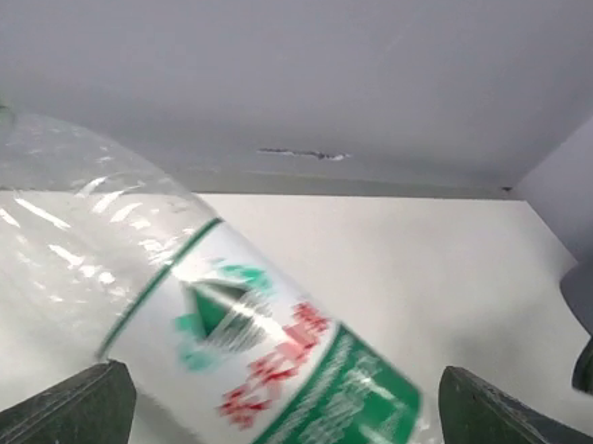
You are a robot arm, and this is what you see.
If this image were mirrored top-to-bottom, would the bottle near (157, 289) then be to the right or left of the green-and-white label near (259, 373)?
left
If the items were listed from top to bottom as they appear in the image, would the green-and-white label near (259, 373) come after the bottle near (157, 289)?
yes
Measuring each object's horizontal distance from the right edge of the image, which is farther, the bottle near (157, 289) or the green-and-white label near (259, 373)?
the bottle
